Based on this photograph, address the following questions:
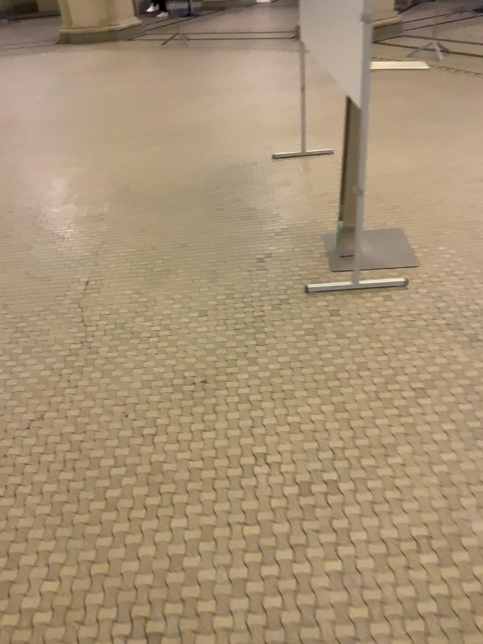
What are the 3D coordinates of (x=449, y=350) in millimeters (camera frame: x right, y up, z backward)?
(760, -105, -2023)

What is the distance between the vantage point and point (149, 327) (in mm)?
2308

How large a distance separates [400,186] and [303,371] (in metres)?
1.81

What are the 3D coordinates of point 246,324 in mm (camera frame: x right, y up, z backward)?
(19, -11, -2262)

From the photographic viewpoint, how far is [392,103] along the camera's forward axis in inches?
192

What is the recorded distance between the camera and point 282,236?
2.90 metres

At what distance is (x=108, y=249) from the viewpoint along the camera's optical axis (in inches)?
116

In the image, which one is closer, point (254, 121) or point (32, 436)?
point (32, 436)

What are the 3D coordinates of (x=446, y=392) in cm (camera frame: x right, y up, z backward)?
(68, -23, -184)

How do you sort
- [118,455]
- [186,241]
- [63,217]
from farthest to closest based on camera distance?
1. [63,217]
2. [186,241]
3. [118,455]

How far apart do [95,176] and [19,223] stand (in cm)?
79

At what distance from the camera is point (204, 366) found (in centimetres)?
206

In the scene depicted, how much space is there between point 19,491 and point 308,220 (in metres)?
2.03

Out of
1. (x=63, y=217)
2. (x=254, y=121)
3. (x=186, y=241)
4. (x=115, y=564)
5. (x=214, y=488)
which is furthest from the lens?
(x=254, y=121)

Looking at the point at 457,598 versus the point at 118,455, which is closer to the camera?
the point at 457,598

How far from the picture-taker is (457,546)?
1.40 m

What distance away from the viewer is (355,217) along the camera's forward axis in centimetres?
244

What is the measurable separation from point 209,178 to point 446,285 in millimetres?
1876

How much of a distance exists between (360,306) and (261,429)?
31.1 inches

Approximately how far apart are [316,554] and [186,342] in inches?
40.3

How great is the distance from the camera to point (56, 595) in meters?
1.37

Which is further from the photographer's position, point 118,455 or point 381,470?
point 118,455

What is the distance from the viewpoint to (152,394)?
6.42ft
